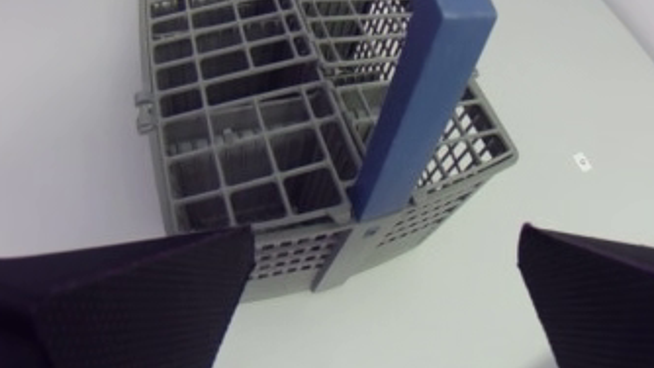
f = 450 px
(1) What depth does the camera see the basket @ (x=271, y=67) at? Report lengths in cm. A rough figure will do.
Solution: 18
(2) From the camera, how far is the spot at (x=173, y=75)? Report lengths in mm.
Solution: 175
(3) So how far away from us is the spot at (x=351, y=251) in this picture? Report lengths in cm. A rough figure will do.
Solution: 20
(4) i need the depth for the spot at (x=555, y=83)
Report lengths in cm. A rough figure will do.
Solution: 39
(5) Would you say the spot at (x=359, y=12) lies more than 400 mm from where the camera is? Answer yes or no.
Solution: No
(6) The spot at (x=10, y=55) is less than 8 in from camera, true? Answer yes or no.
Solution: No
